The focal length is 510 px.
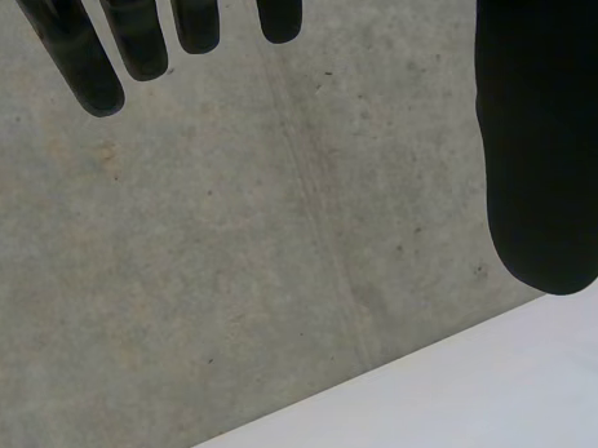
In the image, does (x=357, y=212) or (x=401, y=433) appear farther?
(x=357, y=212)

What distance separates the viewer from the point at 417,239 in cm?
75.7

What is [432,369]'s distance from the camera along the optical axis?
2.261 ft

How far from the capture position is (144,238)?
66.9 centimetres

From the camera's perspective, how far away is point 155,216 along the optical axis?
26.41 inches

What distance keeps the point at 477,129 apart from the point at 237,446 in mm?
567

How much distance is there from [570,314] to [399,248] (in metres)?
0.253

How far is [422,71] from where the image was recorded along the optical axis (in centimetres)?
74.8

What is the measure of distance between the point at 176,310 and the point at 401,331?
32.6 centimetres

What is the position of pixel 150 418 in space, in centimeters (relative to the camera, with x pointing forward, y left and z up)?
(68.1, 19.9, -26.0)

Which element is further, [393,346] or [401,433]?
[393,346]

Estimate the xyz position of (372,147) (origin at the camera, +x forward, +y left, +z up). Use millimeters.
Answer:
(735, -106, 111)

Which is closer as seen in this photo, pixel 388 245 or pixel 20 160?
pixel 20 160

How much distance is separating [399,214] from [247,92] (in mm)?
282

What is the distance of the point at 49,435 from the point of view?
65.5 cm

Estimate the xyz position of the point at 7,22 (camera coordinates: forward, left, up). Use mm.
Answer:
(611, 365, 252)

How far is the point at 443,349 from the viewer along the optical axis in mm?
736

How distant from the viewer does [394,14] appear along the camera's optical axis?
0.734m

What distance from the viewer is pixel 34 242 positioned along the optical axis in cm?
63.9

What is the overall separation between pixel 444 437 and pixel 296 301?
0.857 ft

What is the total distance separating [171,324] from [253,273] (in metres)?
0.130
